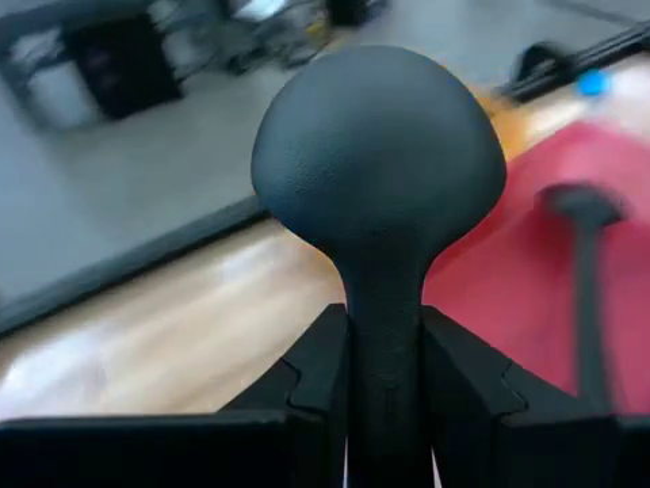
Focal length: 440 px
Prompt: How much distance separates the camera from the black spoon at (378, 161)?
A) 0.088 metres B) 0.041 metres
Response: A

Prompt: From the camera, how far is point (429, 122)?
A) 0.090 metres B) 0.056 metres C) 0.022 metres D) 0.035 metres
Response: A

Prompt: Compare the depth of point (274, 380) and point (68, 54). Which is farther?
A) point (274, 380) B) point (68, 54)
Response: B

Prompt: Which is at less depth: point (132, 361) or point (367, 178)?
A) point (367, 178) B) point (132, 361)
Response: A

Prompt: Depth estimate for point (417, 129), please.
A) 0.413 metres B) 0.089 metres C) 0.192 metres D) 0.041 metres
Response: B

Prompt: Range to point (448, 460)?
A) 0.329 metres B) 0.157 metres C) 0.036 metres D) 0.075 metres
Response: D

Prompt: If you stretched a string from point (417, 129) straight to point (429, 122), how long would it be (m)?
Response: 0.003 metres.

